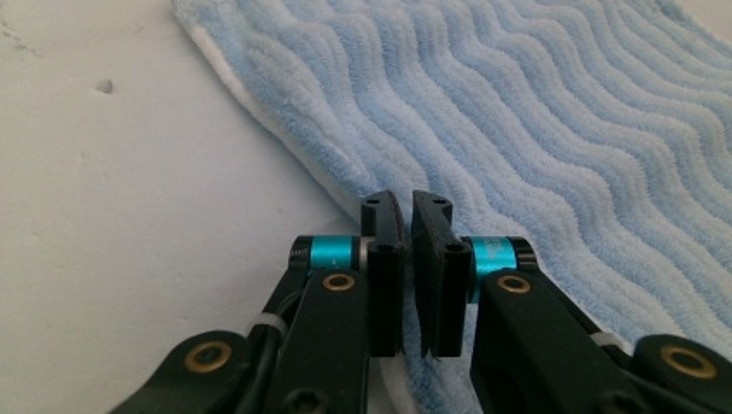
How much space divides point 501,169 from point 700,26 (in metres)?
0.192

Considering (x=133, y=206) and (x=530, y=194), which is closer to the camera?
(x=133, y=206)

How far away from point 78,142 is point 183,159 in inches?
1.28

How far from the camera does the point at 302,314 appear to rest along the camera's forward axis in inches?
2.39

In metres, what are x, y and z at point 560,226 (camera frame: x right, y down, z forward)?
(0.066, 0.007, 0.128)

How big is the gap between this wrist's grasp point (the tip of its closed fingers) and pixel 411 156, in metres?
0.033

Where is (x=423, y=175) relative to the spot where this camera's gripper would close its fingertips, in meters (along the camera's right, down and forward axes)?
(0.009, -0.018, 0.010)

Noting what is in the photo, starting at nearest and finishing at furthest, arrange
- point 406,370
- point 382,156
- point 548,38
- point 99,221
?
point 406,370 → point 99,221 → point 382,156 → point 548,38

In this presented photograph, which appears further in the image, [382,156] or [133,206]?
[382,156]

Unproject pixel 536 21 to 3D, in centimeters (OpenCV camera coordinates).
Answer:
(8.9, -9.7, 19.5)

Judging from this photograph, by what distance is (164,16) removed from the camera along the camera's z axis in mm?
153

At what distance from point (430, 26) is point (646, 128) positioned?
4.19 inches

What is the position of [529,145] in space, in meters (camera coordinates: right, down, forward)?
(0.064, -0.024, 0.146)

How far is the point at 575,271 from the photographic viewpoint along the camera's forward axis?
0.392 ft

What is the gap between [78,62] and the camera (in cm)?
13.3

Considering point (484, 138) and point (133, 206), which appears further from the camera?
point (484, 138)

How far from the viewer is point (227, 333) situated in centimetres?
6.0

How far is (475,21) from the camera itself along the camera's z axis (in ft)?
0.608

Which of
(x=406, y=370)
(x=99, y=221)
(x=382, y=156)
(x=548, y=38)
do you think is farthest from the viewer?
(x=548, y=38)

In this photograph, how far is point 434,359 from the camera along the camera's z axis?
0.082 metres

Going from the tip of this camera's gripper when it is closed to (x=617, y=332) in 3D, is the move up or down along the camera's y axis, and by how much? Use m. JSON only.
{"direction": "down", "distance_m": 0.025}

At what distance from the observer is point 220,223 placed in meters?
0.109

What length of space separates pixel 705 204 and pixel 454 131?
0.102 metres

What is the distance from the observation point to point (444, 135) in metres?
0.142

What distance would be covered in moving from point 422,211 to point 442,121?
6.9cm

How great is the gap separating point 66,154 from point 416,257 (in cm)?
11.0

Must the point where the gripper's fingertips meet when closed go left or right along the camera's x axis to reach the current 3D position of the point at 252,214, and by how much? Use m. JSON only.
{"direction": "left", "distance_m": 0.044}
